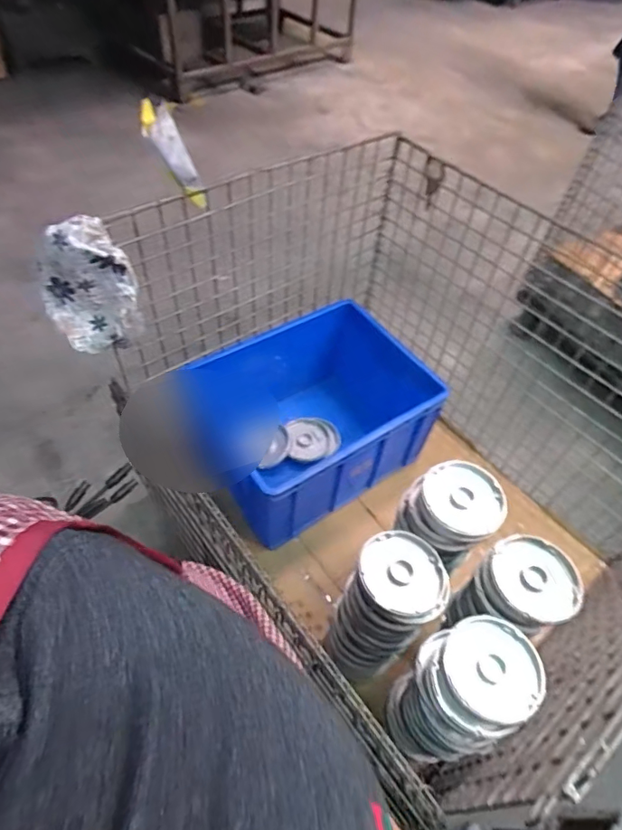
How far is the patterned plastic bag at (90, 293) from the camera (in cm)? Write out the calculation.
Opposite edges: (90, 216), (90, 353)
Real span ≈ 24.7 cm
Apparent span = 353 - 216 = 137 px
Focal length ≈ 500 px
Depth = focal length * real span / apparent span = 500 * 24.7 / 137 = 90.1 cm
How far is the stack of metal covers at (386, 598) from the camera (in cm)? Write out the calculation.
Opposite edges: (327, 654), (434, 549)
Real span ≈ 28.4 cm
Apparent span = sqrt((434 - 327)^2 + (654 - 549)^2) = 150 px
Depth = focal length * real span / apparent span = 500 * 28.4 / 150 = 94.7 cm
